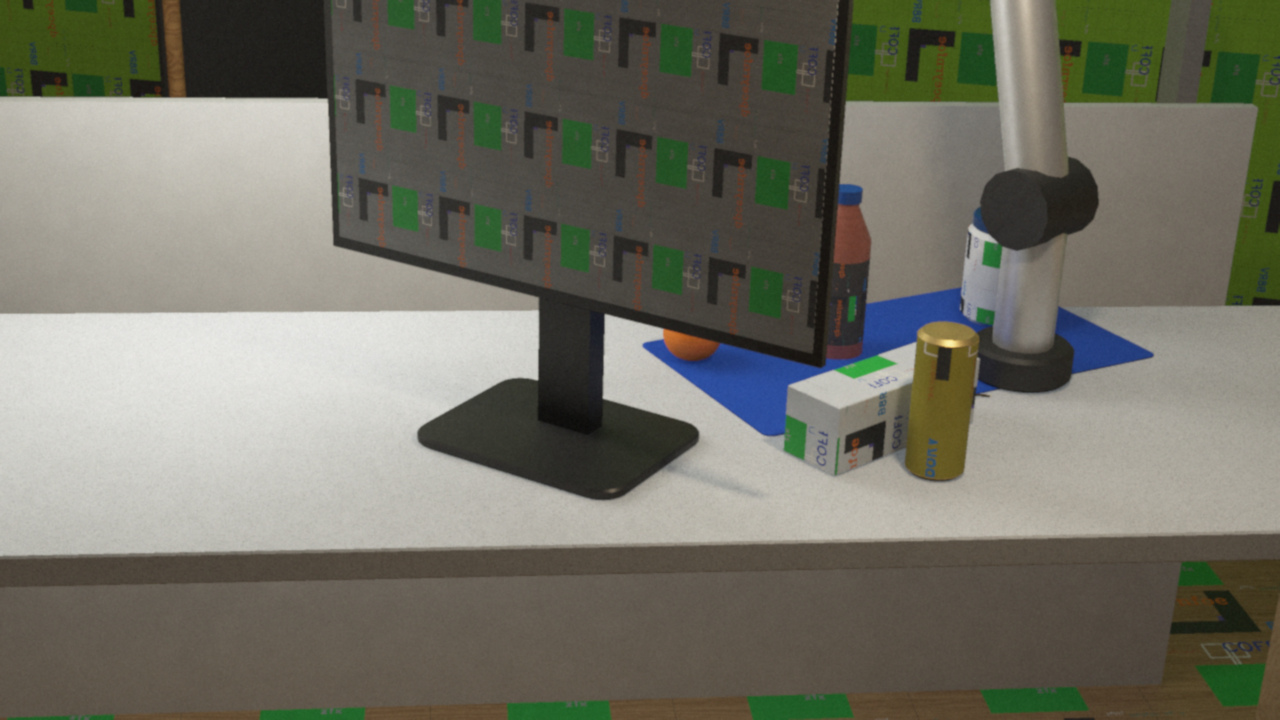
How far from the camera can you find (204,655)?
241.8cm

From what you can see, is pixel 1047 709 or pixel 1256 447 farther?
pixel 1047 709

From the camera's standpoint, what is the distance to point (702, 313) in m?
1.484

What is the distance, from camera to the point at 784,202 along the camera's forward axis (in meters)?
1.409

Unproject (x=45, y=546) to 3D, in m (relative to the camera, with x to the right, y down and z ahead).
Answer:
(-0.472, 0.148, 1.406)

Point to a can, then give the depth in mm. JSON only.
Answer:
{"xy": [941, 400], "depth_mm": 1527}

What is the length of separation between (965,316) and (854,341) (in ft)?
0.597

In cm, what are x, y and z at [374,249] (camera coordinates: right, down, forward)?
(-24.9, -10.3, 165.7)

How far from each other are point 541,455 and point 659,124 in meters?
0.317

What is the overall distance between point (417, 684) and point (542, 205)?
3.687 feet

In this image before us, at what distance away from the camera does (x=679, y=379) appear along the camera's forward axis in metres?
1.755

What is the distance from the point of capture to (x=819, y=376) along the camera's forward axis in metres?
1.600

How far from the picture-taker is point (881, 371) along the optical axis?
1615 millimetres

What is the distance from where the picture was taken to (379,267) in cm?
222.7

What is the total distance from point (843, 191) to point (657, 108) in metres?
0.368

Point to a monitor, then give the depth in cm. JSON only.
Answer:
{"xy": [596, 192], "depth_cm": 150.2}

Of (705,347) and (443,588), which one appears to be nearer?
(705,347)

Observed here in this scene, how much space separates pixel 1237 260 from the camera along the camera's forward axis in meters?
4.009

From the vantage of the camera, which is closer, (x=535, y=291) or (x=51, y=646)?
(x=535, y=291)
